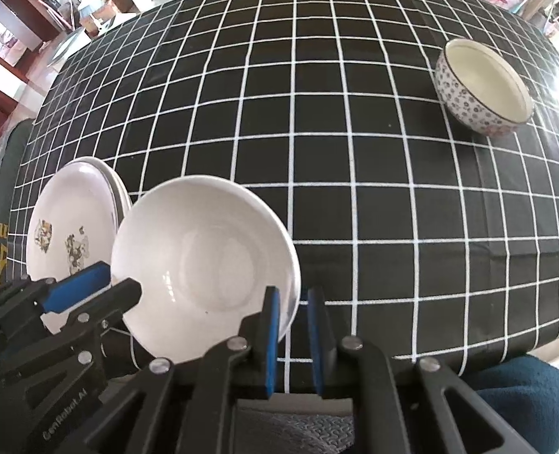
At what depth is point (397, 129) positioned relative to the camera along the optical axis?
0.199 m

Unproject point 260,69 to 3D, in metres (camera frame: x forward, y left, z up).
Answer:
(0.232, 0.023, 0.166)

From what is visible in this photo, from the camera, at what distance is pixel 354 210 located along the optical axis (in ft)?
0.635

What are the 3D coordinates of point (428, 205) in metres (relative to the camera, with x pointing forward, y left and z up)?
(0.184, -0.123, 0.018)

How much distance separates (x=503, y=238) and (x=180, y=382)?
26.1cm

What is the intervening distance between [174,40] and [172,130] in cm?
17.5

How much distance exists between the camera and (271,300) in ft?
0.339

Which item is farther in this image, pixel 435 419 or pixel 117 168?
pixel 117 168

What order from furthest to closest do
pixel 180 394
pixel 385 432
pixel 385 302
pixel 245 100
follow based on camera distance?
pixel 245 100, pixel 385 302, pixel 180 394, pixel 385 432

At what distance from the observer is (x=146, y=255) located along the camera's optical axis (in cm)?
14.9

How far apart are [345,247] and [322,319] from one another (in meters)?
0.106

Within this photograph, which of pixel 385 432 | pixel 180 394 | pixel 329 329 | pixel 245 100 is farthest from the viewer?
pixel 245 100

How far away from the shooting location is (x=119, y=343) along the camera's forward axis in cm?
20.2

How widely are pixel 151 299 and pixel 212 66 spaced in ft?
0.823

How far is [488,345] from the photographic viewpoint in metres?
0.151

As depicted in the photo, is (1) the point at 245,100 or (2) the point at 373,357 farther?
(1) the point at 245,100

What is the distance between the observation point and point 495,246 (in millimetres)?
167

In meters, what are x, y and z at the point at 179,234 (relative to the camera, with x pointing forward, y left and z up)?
(0.159, 0.066, -0.005)

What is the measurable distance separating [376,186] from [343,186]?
0.090 feet

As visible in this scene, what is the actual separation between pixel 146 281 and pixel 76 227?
148 millimetres

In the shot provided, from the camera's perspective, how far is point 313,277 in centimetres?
19.0

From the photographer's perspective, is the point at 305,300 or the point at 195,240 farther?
the point at 305,300

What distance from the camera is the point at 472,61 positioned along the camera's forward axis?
159 millimetres
